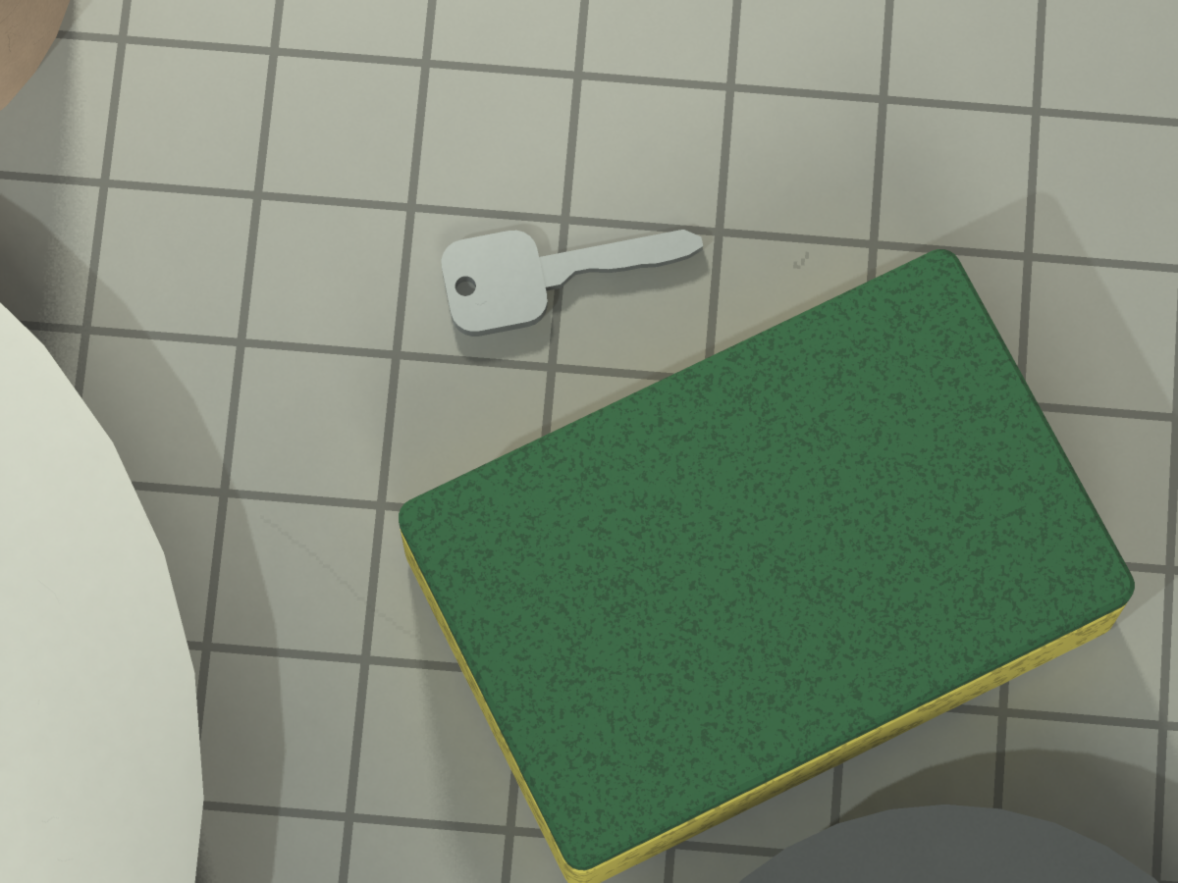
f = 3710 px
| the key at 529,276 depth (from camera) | 70.6 cm |
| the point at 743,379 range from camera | 67.4 cm |
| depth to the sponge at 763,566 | 66.5 cm |
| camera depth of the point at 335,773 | 68.4 cm |
